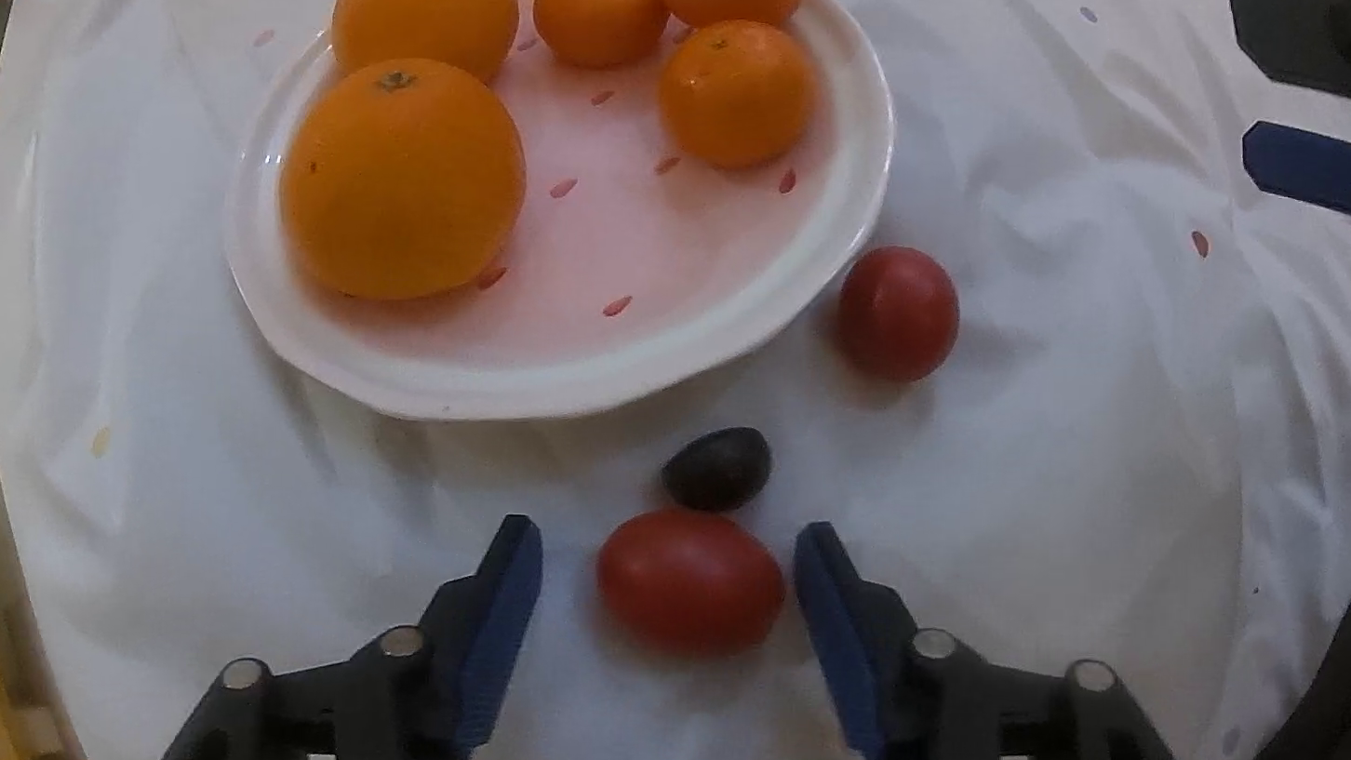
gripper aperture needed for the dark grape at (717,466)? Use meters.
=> For the dark grape at (717,466), the width is 0.018 meters.
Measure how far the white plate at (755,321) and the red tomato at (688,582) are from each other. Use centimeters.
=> Going straight from the white plate at (755,321) to the red tomato at (688,582) covers 5.4 centimeters.
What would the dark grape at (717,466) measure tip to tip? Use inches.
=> Tip to tip, the dark grape at (717,466) measures about 1.0 inches.
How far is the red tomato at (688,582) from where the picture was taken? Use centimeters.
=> Along the camera's viewing axis, the red tomato at (688,582) is 10.7 centimeters out.
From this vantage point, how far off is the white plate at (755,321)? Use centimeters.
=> The white plate at (755,321) is at a depth of 11.7 centimeters.
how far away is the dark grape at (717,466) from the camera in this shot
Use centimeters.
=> The dark grape at (717,466) lies at roughly 12.1 centimeters from the camera.
